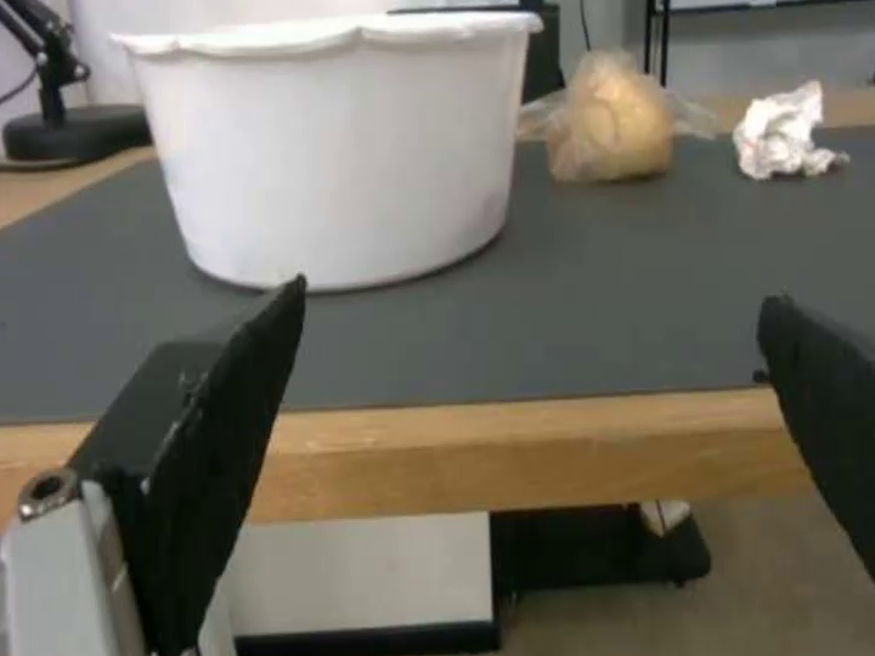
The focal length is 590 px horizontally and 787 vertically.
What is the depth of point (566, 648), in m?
1.12
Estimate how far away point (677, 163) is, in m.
0.48
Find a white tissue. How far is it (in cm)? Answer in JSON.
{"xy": [774, 134], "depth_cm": 43.7}
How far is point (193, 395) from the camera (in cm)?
9.1
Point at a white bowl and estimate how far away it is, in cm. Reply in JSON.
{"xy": [337, 150], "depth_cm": 26.5}
